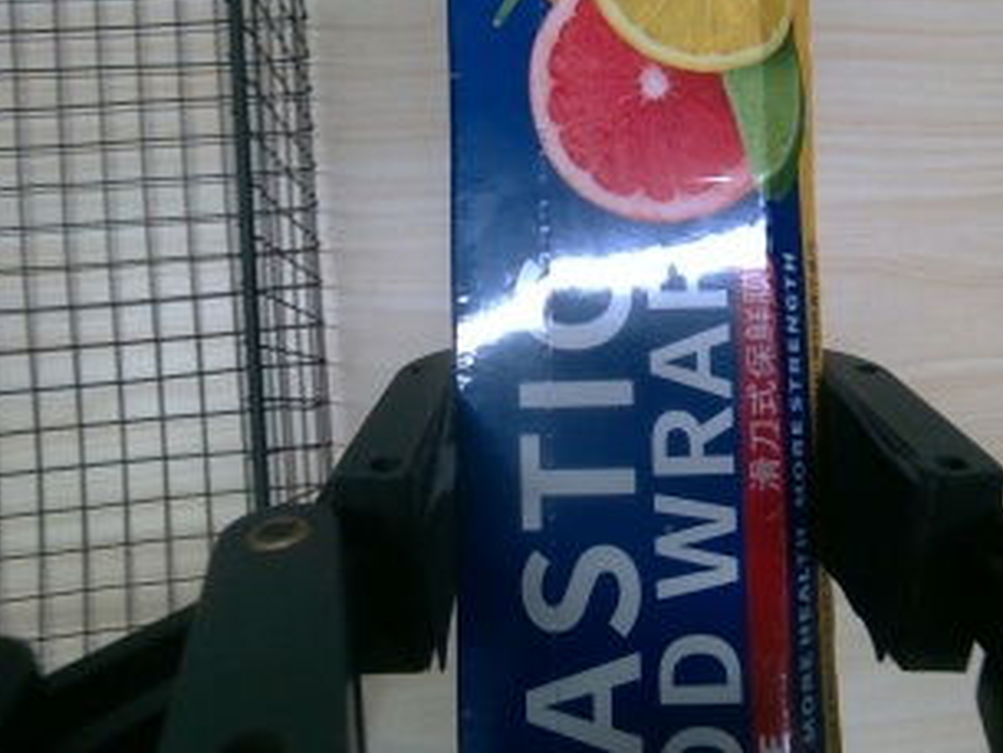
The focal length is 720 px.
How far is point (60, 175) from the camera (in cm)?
23.0
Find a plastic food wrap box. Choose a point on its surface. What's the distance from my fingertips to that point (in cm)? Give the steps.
Where the fingertips would meet: at (630, 406), depth ≈ 11.4 cm
Plastic food wrap box: at (629, 373), depth ≈ 8.7 cm
Ahead = object depth - fingertip depth = 8.7 - 11.4 = -2.7 cm
Right of the fingertips ≈ -0.2 cm
Down from the fingertips ≈ -0.6 cm
Distance = sqrt(ahead^2 + right^2 + down^2) = sqrt((-2.7)^2 + (-0.2)^2 + (-0.6)^2) = 2.8 cm
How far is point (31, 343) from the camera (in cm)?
22.7
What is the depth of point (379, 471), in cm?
7.4
